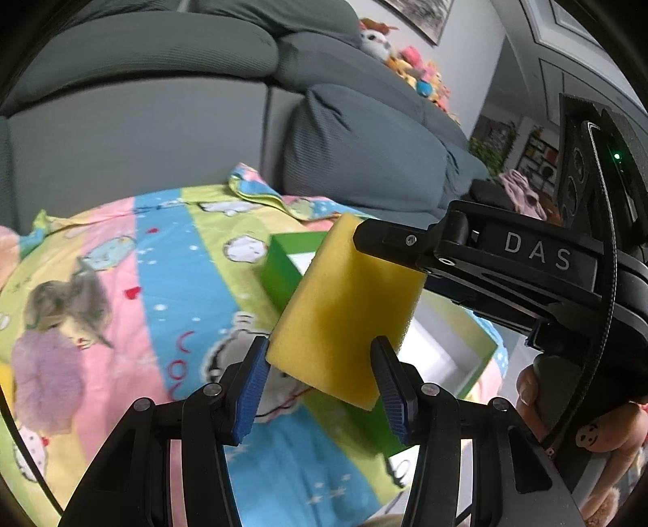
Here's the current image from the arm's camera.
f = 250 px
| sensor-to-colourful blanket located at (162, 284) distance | 0.290 meters |
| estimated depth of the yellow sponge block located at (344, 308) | 0.121 meters |
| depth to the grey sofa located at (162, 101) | 0.388 meters |
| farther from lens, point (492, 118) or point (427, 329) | point (492, 118) |
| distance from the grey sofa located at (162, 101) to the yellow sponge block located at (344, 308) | 0.633 meters |
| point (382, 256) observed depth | 0.112 meters |
